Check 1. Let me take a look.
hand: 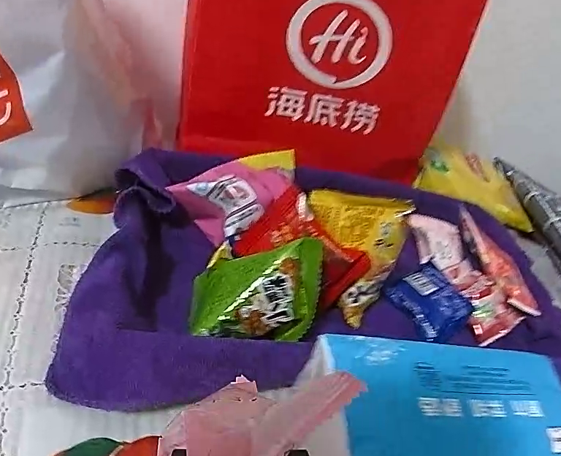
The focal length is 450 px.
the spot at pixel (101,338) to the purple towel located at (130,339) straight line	15 mm
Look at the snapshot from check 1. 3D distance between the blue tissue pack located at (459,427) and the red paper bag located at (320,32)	291 mm
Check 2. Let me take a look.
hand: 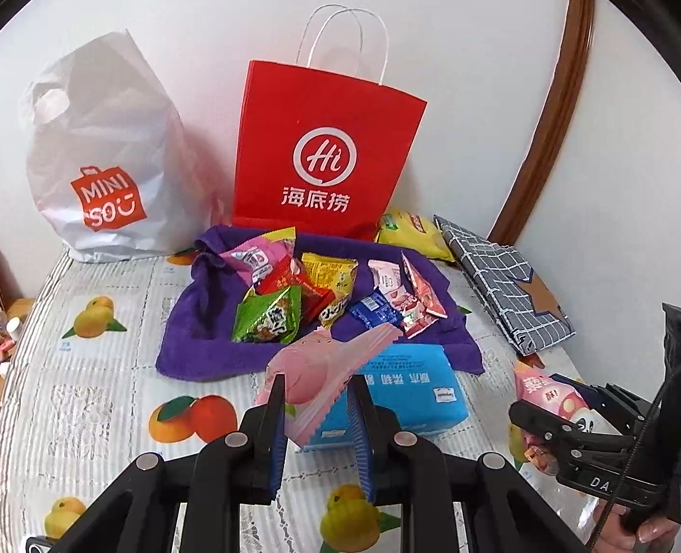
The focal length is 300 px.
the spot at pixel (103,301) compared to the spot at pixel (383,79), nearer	the spot at pixel (103,301)
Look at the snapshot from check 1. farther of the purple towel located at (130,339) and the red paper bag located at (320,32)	the red paper bag
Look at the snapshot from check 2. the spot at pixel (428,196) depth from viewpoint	618 mm
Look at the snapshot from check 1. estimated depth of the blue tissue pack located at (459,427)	170 mm
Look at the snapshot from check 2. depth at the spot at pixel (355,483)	208 mm
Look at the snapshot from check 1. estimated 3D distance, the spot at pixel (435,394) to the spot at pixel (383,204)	126 mm
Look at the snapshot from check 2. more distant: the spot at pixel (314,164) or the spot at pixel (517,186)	the spot at pixel (517,186)
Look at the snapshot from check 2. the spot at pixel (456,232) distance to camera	632 mm
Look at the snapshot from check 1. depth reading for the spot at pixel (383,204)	274 mm
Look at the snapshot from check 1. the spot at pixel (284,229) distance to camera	262 mm
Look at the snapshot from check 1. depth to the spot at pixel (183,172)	367 mm
